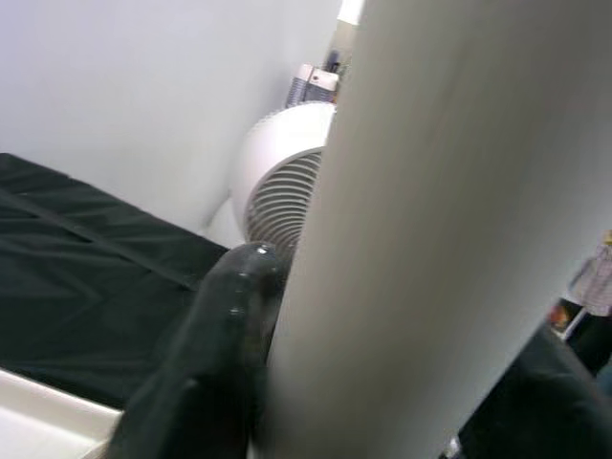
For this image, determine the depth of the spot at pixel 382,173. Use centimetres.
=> ~5.4 centimetres
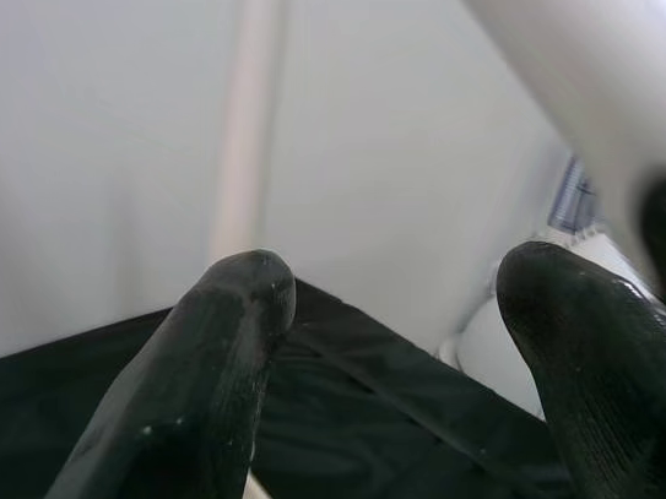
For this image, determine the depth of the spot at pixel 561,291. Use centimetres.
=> ~7.8 centimetres
